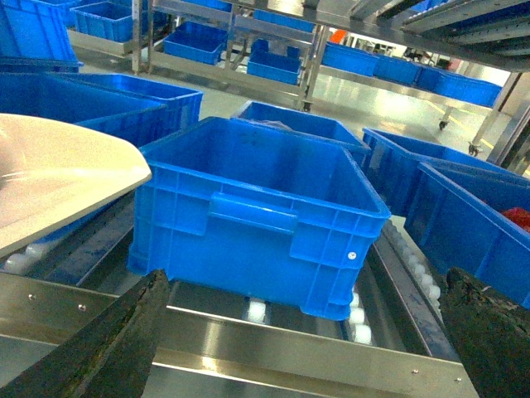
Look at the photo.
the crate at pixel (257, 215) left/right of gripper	Left.
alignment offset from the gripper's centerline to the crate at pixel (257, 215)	Left: 1.0 in, down: 5.0 in.
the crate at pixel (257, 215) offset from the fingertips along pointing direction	9.3 in.
